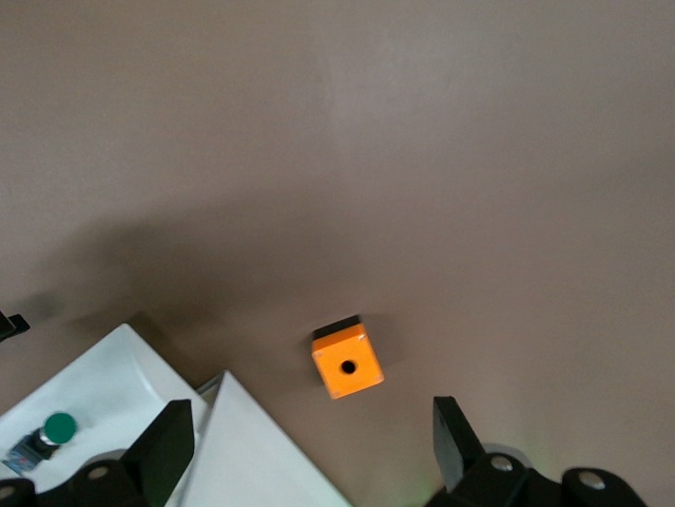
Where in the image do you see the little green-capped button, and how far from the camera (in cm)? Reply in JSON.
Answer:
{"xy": [51, 433], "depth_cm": 48.2}

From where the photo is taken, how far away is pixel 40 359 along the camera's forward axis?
1.921 ft

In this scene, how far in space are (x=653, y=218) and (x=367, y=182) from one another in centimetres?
41.2

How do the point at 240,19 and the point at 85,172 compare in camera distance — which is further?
the point at 85,172

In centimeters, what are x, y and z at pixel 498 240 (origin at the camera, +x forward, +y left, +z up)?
(57.0, -22.2, 2.1)

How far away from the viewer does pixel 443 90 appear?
0.510m

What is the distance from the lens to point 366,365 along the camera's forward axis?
0.545 m

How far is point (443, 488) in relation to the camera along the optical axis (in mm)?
690

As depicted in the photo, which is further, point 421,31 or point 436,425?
point 421,31

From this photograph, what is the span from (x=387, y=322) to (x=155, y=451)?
496mm

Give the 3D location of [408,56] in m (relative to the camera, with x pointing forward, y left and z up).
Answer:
(0.497, -0.084, 0.243)

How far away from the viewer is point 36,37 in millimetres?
470

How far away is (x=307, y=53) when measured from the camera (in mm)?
490

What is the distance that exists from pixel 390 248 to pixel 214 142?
0.270m

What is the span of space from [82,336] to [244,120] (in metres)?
0.383

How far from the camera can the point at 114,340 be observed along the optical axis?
1.619 feet

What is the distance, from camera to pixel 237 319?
583 mm

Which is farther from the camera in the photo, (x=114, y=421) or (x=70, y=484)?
(x=114, y=421)
